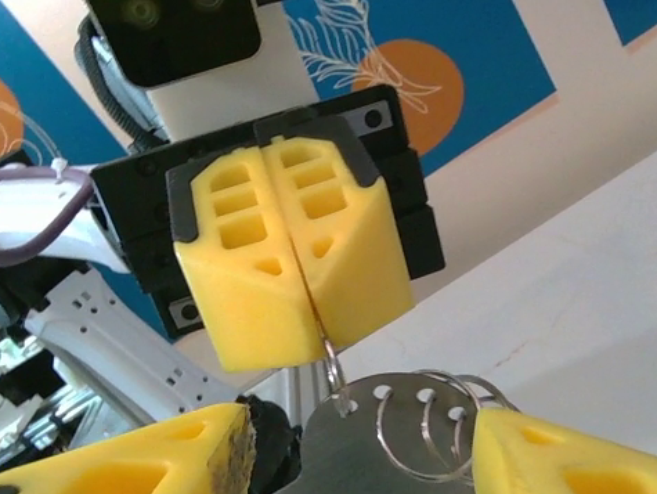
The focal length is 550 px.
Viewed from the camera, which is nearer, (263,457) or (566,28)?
(263,457)

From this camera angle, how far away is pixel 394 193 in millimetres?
182

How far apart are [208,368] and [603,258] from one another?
58.9cm

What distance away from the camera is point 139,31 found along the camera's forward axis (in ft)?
0.489

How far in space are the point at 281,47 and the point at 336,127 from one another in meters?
0.038

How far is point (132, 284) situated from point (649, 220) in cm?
67.1

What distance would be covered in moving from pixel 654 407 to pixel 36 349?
1190mm

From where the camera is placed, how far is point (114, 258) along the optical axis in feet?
1.095

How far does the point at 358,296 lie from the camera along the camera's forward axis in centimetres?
11.2

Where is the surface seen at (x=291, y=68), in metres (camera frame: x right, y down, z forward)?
(-0.012, -0.057, 0.172)

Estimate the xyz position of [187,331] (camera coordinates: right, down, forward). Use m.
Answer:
(-0.048, 0.029, 0.189)

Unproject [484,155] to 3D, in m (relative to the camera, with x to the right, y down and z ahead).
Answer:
(0.226, -0.132, 0.772)

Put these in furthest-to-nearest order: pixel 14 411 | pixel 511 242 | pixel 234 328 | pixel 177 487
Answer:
pixel 14 411, pixel 511 242, pixel 234 328, pixel 177 487

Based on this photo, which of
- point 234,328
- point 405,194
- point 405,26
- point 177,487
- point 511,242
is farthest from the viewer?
point 511,242

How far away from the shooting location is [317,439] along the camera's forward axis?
0.123 metres

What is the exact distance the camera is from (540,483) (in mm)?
65

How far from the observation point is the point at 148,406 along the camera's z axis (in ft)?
1.579

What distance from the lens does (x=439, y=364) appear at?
0.637m

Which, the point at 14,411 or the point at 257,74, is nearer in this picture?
the point at 257,74

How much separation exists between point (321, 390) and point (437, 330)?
180 millimetres

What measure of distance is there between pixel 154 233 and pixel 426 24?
632mm

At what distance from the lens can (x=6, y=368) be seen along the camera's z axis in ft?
4.008

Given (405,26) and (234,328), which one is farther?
(405,26)
